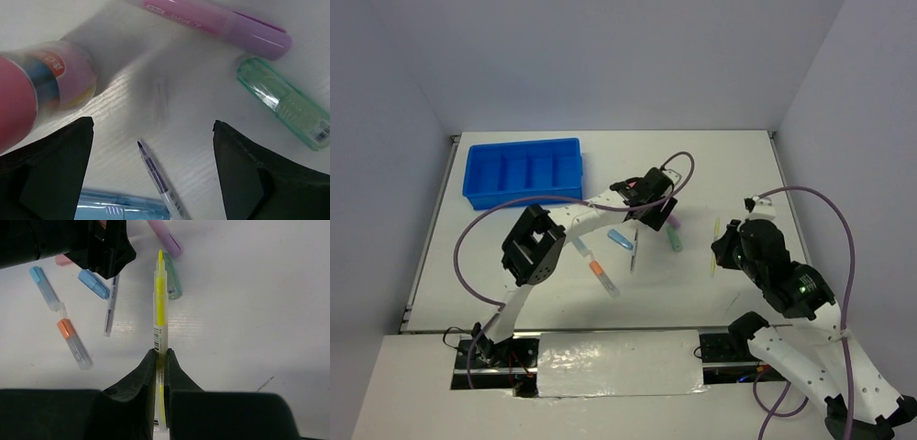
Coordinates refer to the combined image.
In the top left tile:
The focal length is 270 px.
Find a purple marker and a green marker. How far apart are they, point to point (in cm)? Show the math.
Purple marker: pixel (203, 13), depth ≈ 17.0 cm
Green marker: pixel (289, 103), depth ≈ 18.4 cm
Difference across the image ≈ 8.4 cm
Depth difference = 18.4 − 17.0 = 1.4 cm
Straight-line distance = √(difference across the image² + depth difference²) = √(8.4² + 1.4²) = 8.5 cm
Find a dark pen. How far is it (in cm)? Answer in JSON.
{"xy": [165, 192], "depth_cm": 21.7}
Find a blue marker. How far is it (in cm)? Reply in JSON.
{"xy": [122, 210], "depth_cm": 21.2}
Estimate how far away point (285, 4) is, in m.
0.182
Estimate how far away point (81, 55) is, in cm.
17.9
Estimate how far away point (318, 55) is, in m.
0.187
